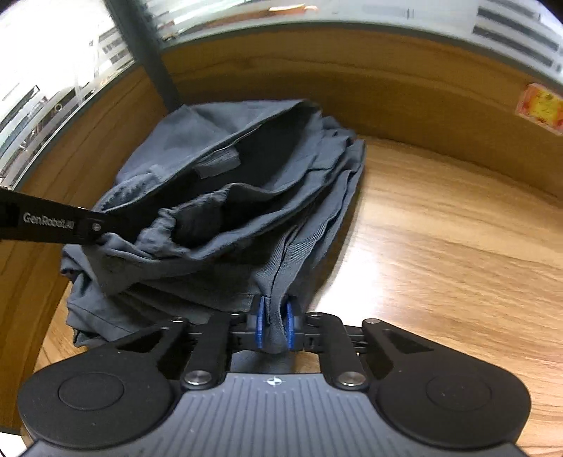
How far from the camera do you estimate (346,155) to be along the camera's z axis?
0.231m

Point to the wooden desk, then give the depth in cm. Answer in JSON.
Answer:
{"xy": [457, 246], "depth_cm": 19.3}

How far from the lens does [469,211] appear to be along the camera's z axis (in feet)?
0.673

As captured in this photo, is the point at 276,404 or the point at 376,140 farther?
the point at 376,140

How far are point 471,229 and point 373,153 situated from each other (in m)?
0.133

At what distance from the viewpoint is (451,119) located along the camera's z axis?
0.202 meters

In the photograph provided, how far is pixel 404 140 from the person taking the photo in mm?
257

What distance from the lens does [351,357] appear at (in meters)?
0.063

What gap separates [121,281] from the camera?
0.164m

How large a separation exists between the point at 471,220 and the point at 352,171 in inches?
5.19

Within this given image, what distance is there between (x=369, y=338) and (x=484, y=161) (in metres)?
0.277

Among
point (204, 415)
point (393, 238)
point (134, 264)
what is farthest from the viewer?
point (393, 238)

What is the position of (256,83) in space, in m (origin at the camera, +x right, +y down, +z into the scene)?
(-0.025, -0.190, 0.282)

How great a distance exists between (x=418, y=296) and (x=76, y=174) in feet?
1.216

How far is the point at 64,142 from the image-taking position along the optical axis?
204mm

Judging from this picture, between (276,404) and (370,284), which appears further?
(370,284)

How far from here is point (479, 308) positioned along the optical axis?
0.164 m

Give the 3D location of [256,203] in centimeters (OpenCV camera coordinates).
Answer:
(-1.5, -2.4, 19.2)
